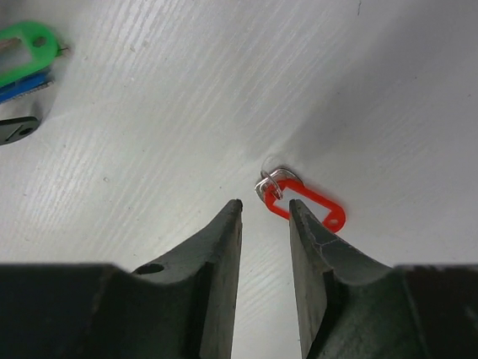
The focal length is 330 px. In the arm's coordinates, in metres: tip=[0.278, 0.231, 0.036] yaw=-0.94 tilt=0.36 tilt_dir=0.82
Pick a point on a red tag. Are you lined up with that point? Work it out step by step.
Red tag: pixel (329, 211)
Where the gripper would land: (269, 175)
Error right in the picture ≈ 0.033 m
Error up in the picture ≈ -0.021 m
Picture right, in the arm's axes = (cos(yaw), sin(yaw)) = (cos(-0.94), sin(-0.94)) = (0.590, -0.808)
Picture up, in the arm's axes = (-sin(yaw), cos(yaw)) = (0.808, 0.590)
Move = error right × picture right + error up × picture up = 0.033 × (0.590, -0.808) + (-0.021) × (0.808, 0.590) = (0.003, -0.039) m
Target = tip + move = (0.278, 0.231) + (0.003, -0.039) = (0.281, 0.192) m
Length of the move = √(0.003² + (-0.039)²) = 0.039 m
Lined up (within 0.02 m)? 0.039 ≥ 0.02, so no
